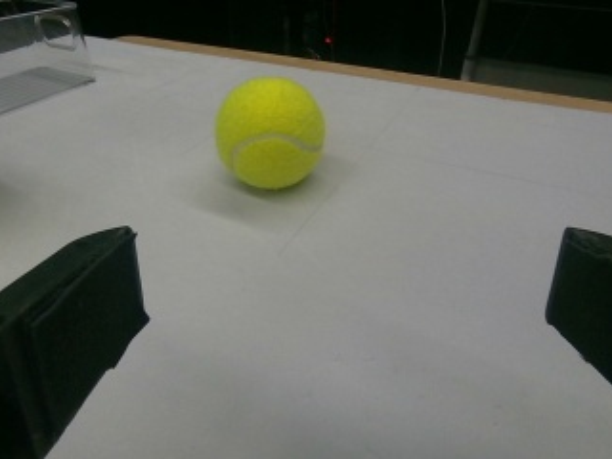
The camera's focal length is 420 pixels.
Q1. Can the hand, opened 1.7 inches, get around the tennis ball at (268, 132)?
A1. no

